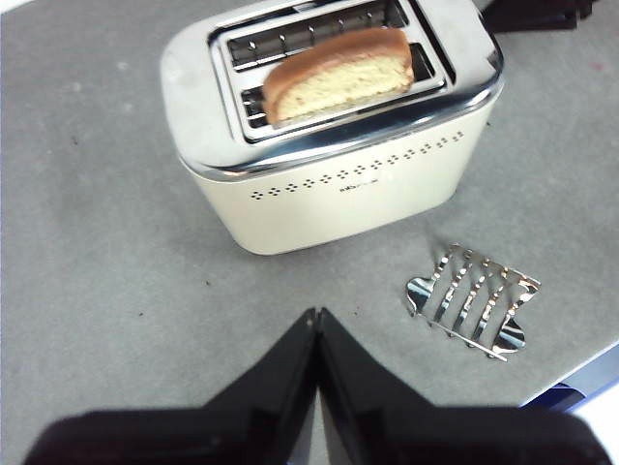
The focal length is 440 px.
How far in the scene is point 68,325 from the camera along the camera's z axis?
457mm

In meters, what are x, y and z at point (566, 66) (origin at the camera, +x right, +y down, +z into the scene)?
(0.302, -0.202, 0.535)

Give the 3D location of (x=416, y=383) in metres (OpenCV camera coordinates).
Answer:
(0.092, 0.139, 0.408)

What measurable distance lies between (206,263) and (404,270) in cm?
21.0

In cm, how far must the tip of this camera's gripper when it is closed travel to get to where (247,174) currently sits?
18.8

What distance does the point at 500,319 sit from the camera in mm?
423

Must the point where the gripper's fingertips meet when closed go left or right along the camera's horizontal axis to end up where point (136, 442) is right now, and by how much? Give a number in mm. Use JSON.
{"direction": "left", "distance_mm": 21}

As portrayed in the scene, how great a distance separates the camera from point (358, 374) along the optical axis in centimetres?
8.9

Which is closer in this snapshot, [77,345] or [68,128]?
[77,345]

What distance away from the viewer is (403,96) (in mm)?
309

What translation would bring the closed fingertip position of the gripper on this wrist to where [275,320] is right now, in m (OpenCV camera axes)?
(-0.042, 0.060, 0.308)

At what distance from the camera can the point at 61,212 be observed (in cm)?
51.2

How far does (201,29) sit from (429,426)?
35.9 cm

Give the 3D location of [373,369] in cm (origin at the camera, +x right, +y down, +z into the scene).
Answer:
(1.2, 2.9, 9.2)

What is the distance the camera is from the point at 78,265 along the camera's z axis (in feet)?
1.586

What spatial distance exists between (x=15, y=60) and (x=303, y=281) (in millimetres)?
527

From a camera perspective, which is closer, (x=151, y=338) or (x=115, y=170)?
(x=151, y=338)

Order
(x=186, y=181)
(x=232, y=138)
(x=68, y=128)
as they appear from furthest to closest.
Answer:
(x=68, y=128)
(x=186, y=181)
(x=232, y=138)

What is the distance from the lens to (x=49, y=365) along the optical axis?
442 mm

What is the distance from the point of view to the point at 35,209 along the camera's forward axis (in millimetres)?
516

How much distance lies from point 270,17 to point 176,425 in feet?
1.163

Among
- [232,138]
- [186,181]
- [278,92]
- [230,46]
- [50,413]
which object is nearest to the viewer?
[278,92]

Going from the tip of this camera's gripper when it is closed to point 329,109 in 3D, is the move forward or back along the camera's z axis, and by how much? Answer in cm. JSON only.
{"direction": "forward", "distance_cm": 17.2}

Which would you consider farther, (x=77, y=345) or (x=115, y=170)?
(x=115, y=170)

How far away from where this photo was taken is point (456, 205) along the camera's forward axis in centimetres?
47.4

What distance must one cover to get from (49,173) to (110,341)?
231 mm

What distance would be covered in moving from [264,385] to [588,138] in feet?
1.753
